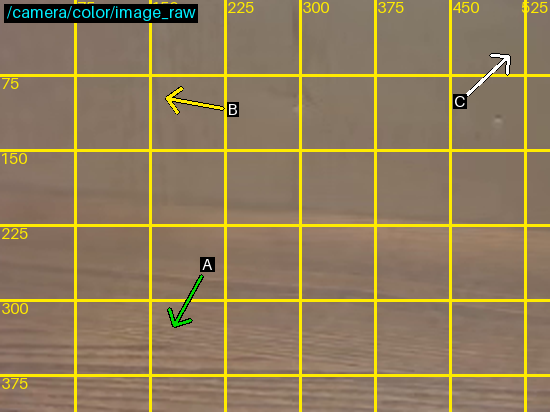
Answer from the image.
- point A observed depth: 0.465 m
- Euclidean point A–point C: 0.373 m
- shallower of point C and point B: point C
